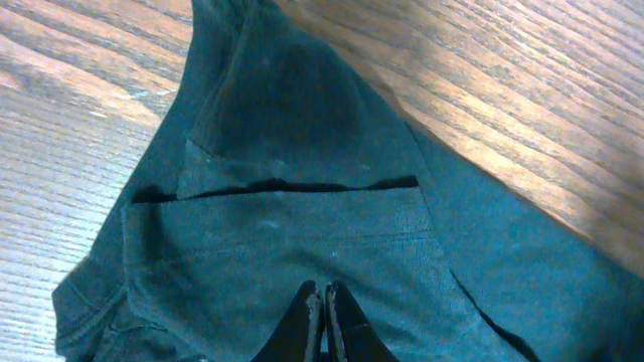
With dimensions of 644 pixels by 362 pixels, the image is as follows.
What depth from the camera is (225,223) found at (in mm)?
145

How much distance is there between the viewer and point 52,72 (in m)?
0.129

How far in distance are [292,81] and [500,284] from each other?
158mm

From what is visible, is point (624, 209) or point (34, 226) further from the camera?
point (624, 209)

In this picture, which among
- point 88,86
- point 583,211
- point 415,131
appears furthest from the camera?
point 583,211

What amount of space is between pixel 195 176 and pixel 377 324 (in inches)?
4.54

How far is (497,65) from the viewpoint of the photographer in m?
0.166

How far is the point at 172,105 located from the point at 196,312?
0.301 ft

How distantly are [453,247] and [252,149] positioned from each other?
0.382 ft

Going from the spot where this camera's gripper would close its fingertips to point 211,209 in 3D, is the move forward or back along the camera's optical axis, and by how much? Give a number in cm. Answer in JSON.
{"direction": "forward", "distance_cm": 4.8}

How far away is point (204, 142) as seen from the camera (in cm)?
13.6

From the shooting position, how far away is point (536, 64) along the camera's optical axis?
0.171m

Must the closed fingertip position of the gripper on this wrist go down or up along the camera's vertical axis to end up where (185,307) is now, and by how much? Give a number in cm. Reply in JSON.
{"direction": "down", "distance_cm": 2.2}

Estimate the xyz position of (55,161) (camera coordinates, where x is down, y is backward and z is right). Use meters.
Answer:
(-0.008, -0.135, -0.112)

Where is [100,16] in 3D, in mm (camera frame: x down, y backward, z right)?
(-66, -129, -90)

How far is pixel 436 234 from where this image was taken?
17.0 centimetres

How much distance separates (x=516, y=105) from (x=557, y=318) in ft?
0.431

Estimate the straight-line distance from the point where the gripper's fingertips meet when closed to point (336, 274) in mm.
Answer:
66

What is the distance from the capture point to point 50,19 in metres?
0.126

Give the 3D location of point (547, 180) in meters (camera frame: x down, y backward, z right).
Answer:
(-0.001, -0.184, 0.127)

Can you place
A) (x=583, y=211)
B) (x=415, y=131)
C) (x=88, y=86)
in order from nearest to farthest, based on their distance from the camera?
(x=88, y=86)
(x=415, y=131)
(x=583, y=211)

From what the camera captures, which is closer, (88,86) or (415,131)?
(88,86)

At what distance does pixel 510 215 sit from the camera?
181 millimetres

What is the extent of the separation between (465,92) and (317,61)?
0.078 m

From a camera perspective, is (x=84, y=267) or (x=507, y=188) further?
(x=507, y=188)

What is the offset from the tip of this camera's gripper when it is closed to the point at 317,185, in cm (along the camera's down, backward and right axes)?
(-3.2, -5.9, -0.2)

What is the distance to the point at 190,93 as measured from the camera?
5.45 inches
